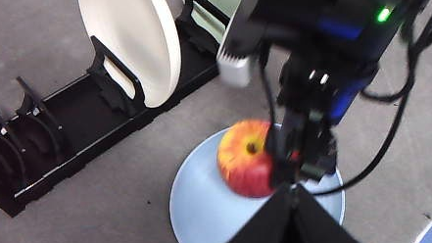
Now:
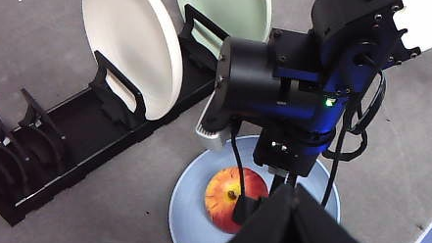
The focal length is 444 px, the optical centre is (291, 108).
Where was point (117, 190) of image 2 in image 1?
[117, 180]
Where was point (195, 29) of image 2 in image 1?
[195, 11]
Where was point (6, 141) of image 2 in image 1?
[3, 131]
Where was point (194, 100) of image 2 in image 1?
[195, 85]
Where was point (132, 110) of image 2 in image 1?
[131, 97]
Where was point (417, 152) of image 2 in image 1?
[425, 138]
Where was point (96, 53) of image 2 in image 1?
[92, 38]
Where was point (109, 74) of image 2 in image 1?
[106, 60]
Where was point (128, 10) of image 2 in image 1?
out of view
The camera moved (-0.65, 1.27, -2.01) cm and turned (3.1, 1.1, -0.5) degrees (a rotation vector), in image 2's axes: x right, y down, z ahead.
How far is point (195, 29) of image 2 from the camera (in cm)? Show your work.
In image 1: (195, 11)
Lens distortion: small
With the camera's turn undone = (195, 11) rotated by (-3.1, -1.1, 0.5) degrees = (188, 35)
Parallax in x = 188 − 195 = -7 px, too small to triangulate
Depth by eye ≈ 68.4 cm
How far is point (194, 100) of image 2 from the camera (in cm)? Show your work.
In image 1: (195, 85)
Lens distortion: small
With the camera's turn undone = (195, 85) rotated by (-3.1, -1.1, 0.5) degrees = (186, 108)
Parallax in x = 186 − 194 = -8 px, too small to triangulate
Depth by eye ≈ 63.8 cm
